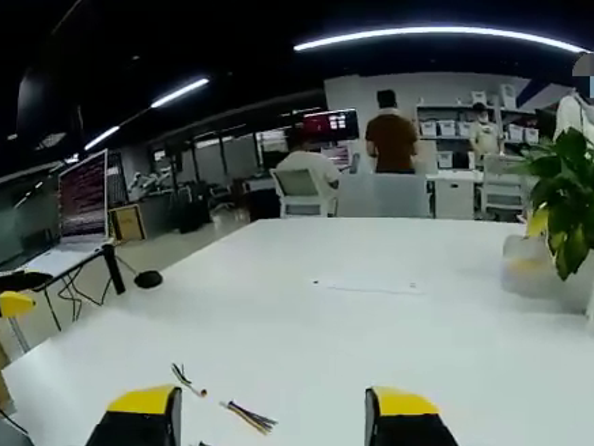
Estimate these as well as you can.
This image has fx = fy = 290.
nearer item, the point at (x=511, y=253) vs the point at (x=280, y=124) = the point at (x=511, y=253)
the point at (x=307, y=40) depth estimate = 11.4 feet
closer: the point at (x=65, y=259) or the point at (x=33, y=218) = the point at (x=65, y=259)
farther-by the point at (x=438, y=163) vs the point at (x=275, y=388) = 13.9 feet
measured distance the point at (x=33, y=218) to the point at (x=280, y=124) = 16.8 feet
3D dist the point at (x=65, y=259) to the point at (x=511, y=253) = 3.4 feet
